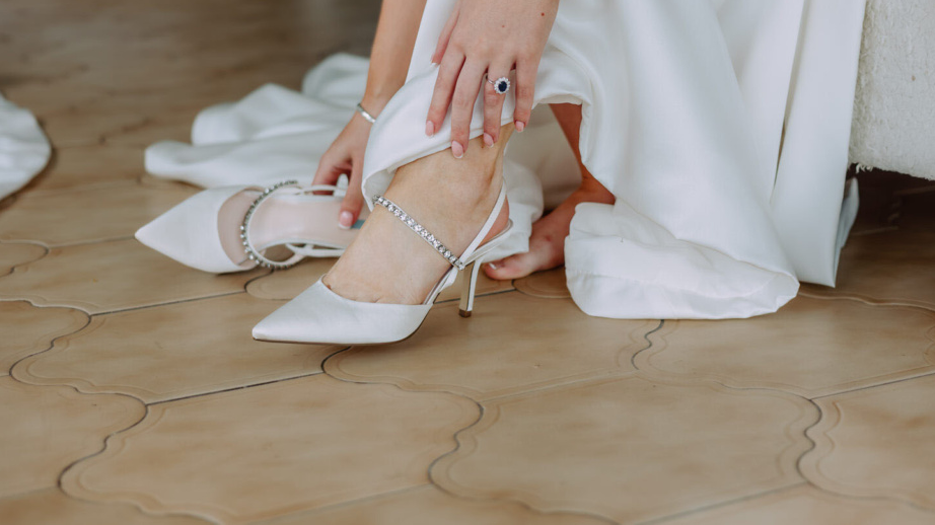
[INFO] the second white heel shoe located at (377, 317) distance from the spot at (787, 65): 0.43 metres.
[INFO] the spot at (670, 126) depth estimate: 1.34 metres.
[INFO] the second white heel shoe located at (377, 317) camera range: 1.26 metres.
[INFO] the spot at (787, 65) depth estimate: 1.41 metres.
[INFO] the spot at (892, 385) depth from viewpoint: 1.24 metres.
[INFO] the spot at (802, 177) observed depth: 1.42 metres.
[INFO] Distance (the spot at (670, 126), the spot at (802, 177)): 0.15 metres.
